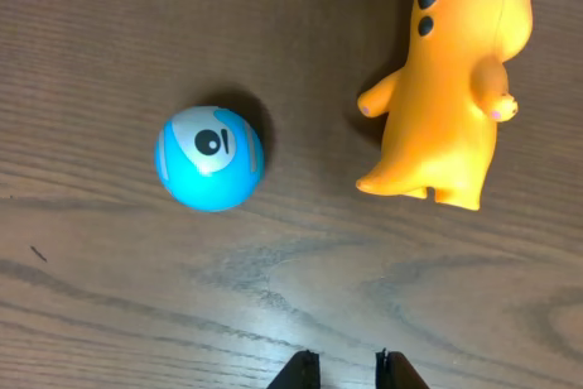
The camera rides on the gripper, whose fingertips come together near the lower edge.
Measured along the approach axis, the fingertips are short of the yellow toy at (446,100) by 14 centimetres.
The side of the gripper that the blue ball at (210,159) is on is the left.
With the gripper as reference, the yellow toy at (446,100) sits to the right.
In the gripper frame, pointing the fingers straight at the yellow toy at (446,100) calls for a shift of 5 centimetres right and 4 centimetres up.
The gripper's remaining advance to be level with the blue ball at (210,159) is 13 centimetres.
